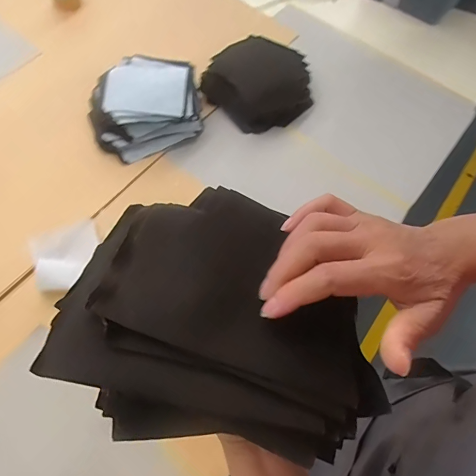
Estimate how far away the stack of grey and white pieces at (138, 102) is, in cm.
77.2
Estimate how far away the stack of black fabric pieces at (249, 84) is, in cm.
83.0
